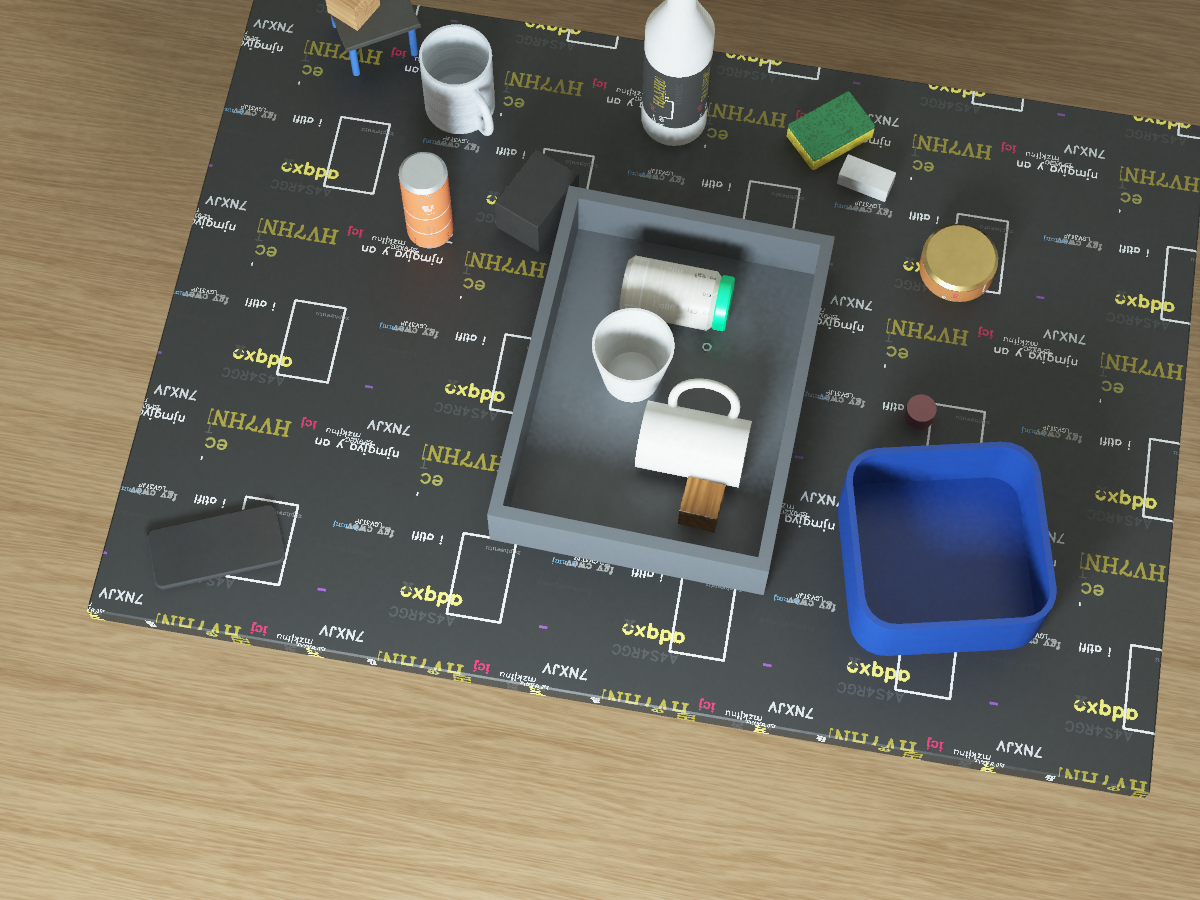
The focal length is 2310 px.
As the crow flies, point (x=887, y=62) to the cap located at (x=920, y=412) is 1.20 meters.
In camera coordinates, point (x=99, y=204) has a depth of 3.48 meters.
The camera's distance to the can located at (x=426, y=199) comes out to 2.51 meters.
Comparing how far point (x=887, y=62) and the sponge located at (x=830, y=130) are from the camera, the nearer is the sponge located at (x=830, y=130).
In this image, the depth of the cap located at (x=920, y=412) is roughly 2.53 meters.
